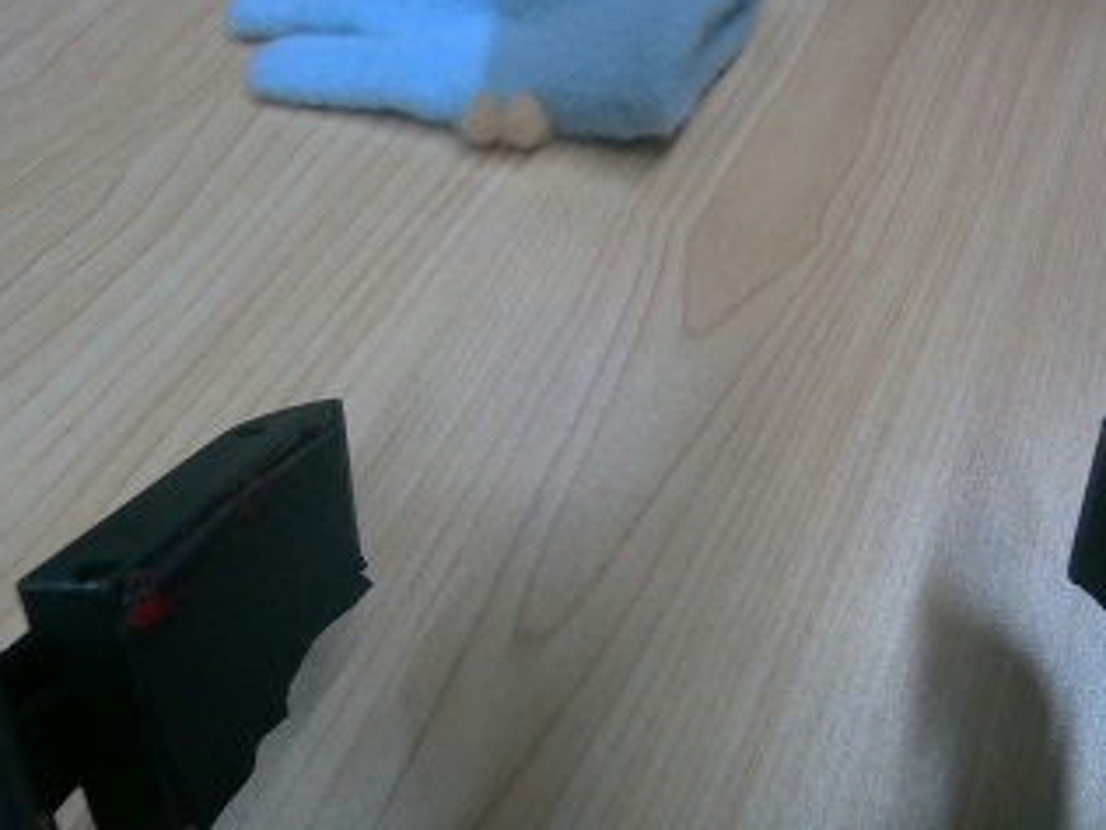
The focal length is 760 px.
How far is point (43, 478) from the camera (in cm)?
12.4
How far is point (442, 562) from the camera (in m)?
0.113
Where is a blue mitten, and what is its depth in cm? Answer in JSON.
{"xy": [512, 64], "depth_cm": 15.8}
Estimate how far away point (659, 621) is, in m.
0.107
